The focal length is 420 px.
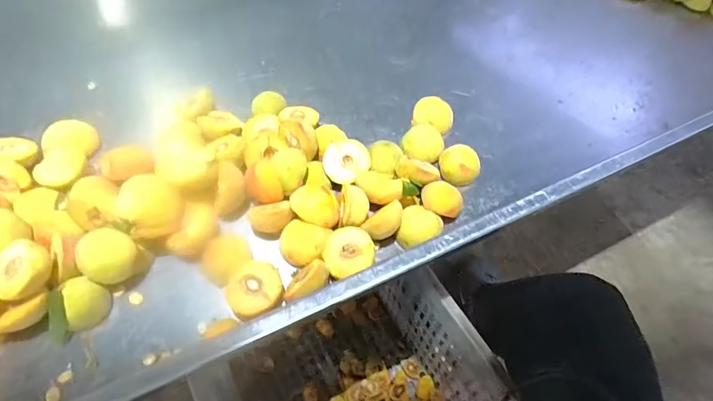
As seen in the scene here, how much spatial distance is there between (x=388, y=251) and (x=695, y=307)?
35.33 inches

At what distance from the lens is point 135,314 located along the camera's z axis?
47.7 centimetres

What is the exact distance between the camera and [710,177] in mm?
1125

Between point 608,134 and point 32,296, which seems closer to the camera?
point 32,296

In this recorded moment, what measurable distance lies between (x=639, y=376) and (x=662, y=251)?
0.779 metres

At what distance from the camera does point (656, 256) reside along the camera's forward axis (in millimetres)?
1019

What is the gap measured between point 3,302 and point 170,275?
155 mm

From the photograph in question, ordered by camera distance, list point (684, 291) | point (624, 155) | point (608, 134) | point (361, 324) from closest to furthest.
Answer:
1. point (624, 155)
2. point (608, 134)
3. point (361, 324)
4. point (684, 291)

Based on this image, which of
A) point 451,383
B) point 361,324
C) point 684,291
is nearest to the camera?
point 451,383

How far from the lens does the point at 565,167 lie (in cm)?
61.2

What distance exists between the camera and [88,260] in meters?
0.449

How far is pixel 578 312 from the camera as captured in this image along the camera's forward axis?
1.536 ft

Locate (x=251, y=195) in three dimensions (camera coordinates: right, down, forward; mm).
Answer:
(-131, -6, 531)

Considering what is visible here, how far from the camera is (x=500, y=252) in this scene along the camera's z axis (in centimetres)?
98.8

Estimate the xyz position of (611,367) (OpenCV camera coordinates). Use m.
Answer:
(0.263, 0.172, 0.426)

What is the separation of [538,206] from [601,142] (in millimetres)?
231

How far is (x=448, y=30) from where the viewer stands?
0.764 meters

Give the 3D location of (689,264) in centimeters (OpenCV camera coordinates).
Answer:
(80.2, 15.5, 99.3)

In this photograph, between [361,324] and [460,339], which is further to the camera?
[361,324]

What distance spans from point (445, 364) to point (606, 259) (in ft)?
1.790

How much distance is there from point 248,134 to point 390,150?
191 mm

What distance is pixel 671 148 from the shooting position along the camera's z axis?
113.2 cm

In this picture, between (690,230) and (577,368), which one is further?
(690,230)
